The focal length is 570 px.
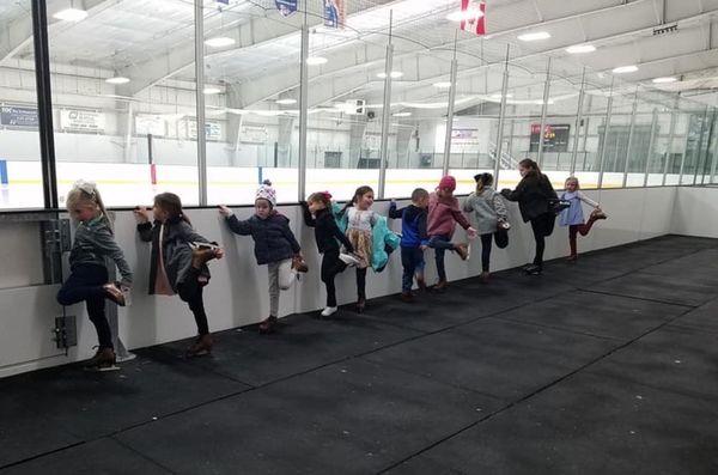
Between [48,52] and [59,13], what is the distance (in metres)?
0.65

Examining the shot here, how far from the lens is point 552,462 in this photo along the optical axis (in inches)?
114

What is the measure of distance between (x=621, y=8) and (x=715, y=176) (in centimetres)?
550

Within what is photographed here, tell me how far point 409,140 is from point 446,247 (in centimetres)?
198

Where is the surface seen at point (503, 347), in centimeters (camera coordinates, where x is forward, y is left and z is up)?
(477, -121, -92)

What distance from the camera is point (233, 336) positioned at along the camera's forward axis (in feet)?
15.8

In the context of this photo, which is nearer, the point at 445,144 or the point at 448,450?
the point at 448,450

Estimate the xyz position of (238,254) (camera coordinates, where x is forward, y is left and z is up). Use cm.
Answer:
(505, 107, -15)

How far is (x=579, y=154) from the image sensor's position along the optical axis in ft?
33.6

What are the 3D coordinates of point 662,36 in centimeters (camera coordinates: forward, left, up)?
(1817, -971, 643)

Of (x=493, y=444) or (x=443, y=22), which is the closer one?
(x=493, y=444)

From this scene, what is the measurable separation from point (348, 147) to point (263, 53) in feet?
7.09

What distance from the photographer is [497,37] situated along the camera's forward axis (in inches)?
632

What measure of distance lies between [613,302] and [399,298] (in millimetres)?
2483

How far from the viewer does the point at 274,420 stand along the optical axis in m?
3.27

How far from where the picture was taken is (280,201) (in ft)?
18.6

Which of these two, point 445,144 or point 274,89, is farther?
point 445,144

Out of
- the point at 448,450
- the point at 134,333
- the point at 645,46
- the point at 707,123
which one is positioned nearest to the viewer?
the point at 448,450

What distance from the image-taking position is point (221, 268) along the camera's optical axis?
493cm

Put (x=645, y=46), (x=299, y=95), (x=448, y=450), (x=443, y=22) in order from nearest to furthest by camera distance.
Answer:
(x=448, y=450) < (x=299, y=95) < (x=443, y=22) < (x=645, y=46)

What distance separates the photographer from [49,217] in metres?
3.84

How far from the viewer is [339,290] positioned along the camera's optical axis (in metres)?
5.97

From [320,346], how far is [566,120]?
7104 millimetres
